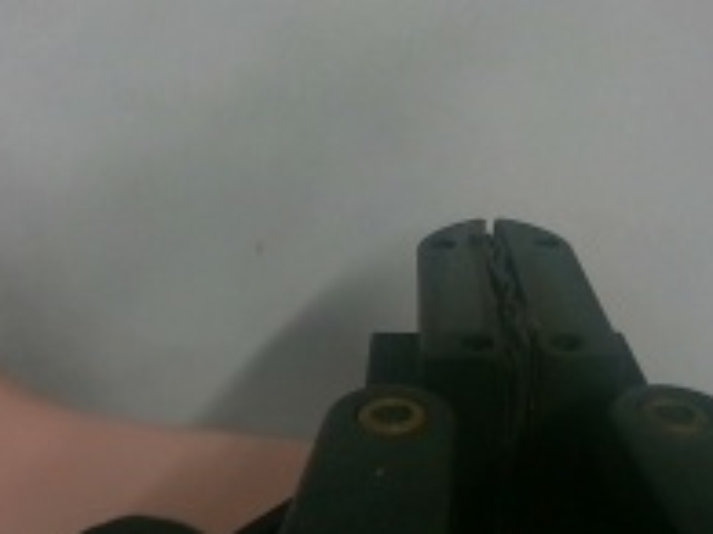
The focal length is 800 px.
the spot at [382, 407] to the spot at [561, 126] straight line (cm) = 8.4
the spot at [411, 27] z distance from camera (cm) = 14.6
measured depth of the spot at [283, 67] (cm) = 14.0
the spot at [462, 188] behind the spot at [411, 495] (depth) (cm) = 7.2
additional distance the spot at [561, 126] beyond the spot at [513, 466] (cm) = 6.1
